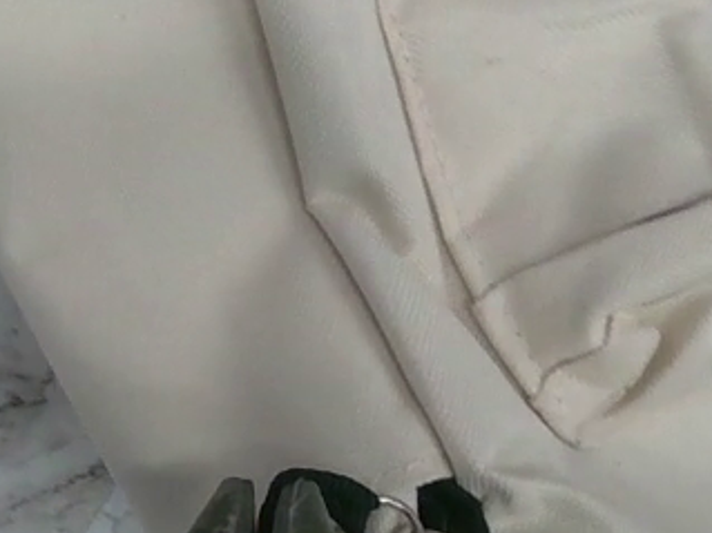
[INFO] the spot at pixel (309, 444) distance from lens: 0.156 m
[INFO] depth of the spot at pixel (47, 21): 0.157 m
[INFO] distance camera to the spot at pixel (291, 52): 0.163 m
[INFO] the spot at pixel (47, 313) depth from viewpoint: 0.158 m
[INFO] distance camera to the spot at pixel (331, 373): 0.159 m
